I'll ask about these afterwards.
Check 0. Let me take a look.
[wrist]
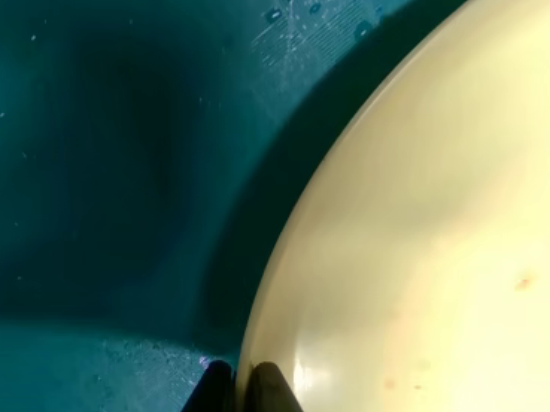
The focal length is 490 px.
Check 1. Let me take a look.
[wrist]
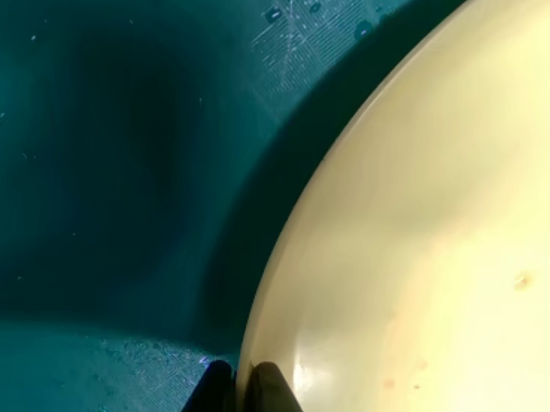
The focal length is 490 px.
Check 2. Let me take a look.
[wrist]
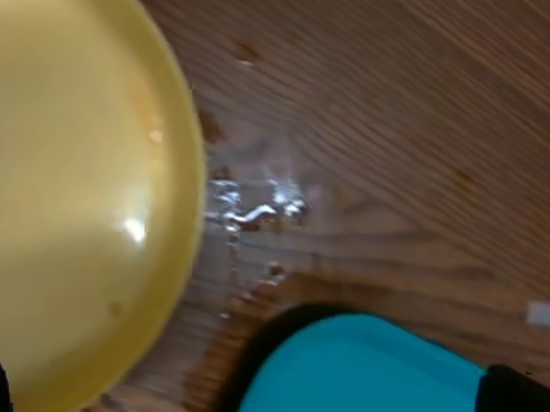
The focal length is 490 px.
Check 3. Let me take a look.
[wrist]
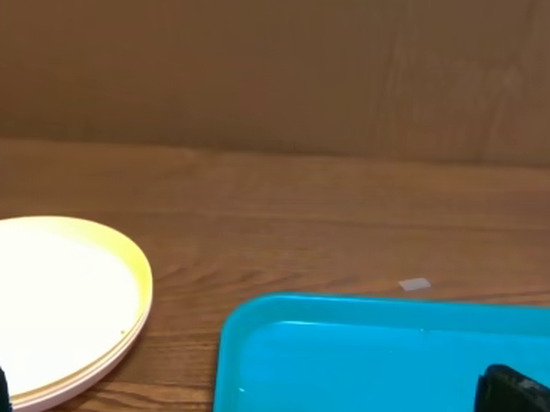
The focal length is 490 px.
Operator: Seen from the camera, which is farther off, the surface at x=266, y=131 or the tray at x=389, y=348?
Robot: the surface at x=266, y=131
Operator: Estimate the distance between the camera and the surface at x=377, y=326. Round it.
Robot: 35 cm
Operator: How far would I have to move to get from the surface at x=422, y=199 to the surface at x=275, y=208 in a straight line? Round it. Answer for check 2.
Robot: 8 cm
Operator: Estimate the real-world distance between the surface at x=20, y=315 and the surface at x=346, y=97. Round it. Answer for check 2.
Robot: 17 cm
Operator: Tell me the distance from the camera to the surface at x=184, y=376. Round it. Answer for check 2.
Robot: 21 cm
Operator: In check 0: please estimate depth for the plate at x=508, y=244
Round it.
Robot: 11 cm
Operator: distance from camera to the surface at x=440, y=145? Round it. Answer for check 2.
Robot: 25 cm
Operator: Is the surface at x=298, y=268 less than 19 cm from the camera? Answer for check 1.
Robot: yes
